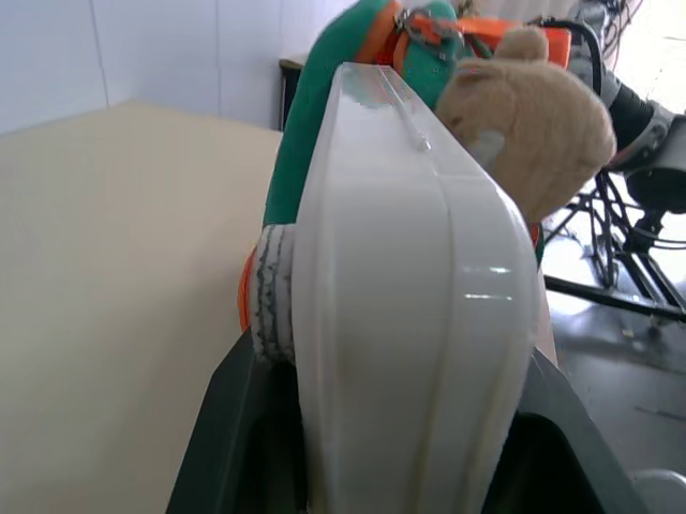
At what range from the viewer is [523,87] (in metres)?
0.144

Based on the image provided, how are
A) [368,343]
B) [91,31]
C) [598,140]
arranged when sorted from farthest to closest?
[91,31] > [598,140] > [368,343]

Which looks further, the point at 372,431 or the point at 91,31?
the point at 91,31

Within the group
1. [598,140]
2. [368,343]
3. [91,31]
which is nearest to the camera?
[368,343]

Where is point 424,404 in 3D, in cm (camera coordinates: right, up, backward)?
(1.0, -1.8, -5.3)

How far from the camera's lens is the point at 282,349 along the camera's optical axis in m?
0.062

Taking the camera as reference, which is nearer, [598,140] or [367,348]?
[367,348]

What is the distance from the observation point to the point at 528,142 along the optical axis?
5.72 inches

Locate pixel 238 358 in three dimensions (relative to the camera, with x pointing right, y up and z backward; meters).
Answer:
(-0.017, -0.016, -0.069)

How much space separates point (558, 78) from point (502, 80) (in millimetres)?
19

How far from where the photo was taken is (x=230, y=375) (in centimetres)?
6.6

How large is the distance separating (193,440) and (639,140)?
0.393m

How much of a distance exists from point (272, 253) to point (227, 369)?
0.070 feet

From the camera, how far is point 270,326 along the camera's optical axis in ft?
0.199

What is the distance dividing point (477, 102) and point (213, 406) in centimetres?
13.3

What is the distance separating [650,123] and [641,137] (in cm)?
1.2

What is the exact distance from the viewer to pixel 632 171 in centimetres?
35.2

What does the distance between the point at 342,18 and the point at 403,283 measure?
0.168 metres

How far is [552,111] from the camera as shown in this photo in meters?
0.142

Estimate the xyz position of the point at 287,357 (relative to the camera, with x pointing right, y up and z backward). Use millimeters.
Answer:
(-8, -15, -62)

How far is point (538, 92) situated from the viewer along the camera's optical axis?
0.143m

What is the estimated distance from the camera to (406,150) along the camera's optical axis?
0.073 metres
